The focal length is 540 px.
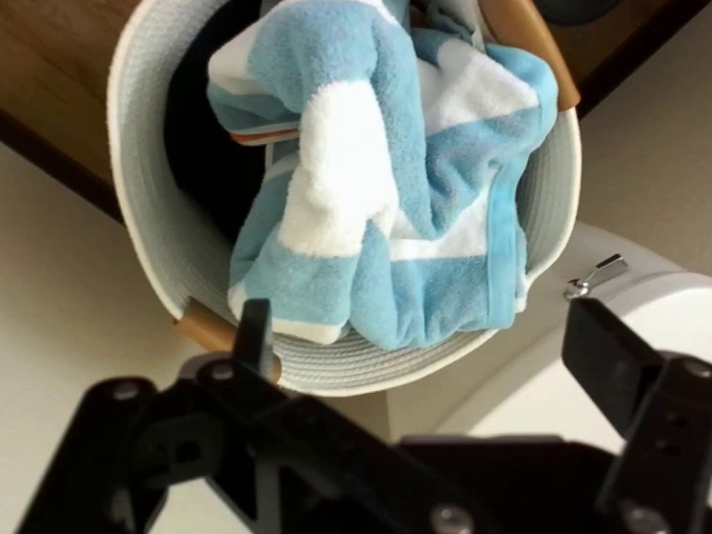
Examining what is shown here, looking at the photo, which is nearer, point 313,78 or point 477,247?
point 313,78

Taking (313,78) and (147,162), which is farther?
(147,162)

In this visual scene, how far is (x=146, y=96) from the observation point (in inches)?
18.62

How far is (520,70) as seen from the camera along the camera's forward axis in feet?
1.40

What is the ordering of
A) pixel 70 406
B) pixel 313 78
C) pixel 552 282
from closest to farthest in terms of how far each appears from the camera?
pixel 313 78, pixel 552 282, pixel 70 406

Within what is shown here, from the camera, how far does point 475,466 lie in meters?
0.09

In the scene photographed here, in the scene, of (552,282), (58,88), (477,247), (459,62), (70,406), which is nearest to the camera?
(459,62)

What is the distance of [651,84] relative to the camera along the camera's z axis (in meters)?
1.10

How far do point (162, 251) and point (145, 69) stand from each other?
0.16m

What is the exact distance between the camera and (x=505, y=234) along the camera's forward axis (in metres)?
0.51

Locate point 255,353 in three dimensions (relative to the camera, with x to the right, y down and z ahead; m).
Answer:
(-0.023, 0.020, 0.125)

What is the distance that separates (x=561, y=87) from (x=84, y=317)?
79.0 centimetres

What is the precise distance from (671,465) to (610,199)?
101.0cm

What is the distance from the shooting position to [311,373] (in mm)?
549

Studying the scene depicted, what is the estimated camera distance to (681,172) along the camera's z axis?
3.015 ft

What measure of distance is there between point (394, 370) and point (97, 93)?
0.94m

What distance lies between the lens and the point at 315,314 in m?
0.38

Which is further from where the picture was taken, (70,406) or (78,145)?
(78,145)

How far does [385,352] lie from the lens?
579 millimetres

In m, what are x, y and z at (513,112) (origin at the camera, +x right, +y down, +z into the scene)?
(0.121, -0.119, 0.429)

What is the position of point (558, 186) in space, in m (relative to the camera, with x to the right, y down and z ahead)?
(0.184, -0.073, 0.510)

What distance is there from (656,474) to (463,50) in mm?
431

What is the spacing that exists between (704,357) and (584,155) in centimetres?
61.1
